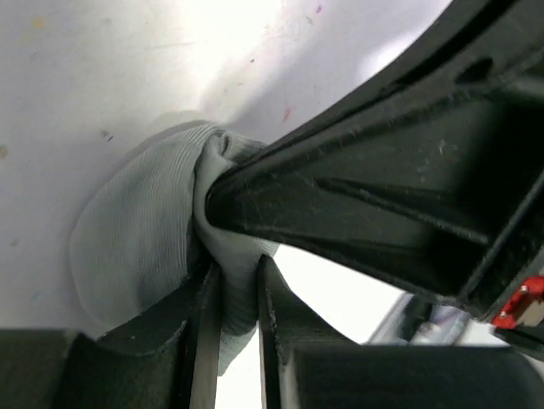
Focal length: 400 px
Estimate how far the spot at pixel 112,126 lies from the spot at pixel 227,130 in the physical scene. (Unit: centimetres) Digits only.
Answer: 4.1
I want to know how far the spot at pixel 322,142 is from the camera. (Unit: centimetres) Digits only.
Answer: 10.7
The spot at pixel 227,130 is how far from the camera, in centimetres? Digits only.
Answer: 13.7
Which sits closer to the camera, the spot at pixel 313,140 or the spot at pixel 244,397, in this frame?
Answer: spot at pixel 313,140
